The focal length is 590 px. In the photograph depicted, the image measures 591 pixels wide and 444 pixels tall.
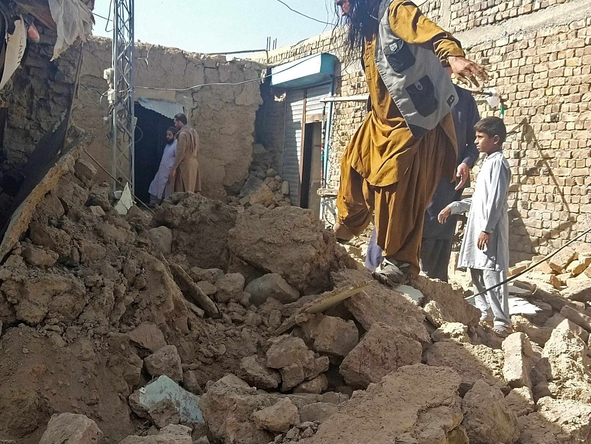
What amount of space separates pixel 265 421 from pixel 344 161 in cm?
243

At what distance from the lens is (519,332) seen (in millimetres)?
4367

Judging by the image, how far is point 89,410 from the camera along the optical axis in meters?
2.36

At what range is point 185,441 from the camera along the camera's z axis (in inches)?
80.3

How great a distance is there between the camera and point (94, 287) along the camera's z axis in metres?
2.84

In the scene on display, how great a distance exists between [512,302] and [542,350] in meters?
2.49

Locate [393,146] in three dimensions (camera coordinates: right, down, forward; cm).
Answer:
(65, -50, 395)

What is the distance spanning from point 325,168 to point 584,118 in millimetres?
4694

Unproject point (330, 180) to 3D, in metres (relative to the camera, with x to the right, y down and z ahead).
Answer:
(0.61, -0.73, 10.51)

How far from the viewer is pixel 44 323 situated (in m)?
2.60

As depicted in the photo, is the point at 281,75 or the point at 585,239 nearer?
the point at 585,239

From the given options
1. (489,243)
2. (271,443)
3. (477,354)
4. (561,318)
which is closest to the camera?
(271,443)

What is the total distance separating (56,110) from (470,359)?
4847 millimetres

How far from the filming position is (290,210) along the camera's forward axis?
365 centimetres

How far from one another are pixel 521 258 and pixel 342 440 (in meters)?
6.19

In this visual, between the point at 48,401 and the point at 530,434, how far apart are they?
2023 mm

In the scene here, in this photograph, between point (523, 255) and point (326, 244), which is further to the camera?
point (523, 255)

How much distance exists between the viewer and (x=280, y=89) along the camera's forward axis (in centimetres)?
1230

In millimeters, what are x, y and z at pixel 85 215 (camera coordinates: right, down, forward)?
(-1257, -38, 3477)

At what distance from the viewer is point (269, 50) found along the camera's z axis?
12962 millimetres

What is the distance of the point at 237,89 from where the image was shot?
12.2 m

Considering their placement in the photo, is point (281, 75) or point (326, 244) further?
point (281, 75)

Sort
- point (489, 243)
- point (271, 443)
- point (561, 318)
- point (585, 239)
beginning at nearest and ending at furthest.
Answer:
point (271, 443) → point (489, 243) → point (561, 318) → point (585, 239)
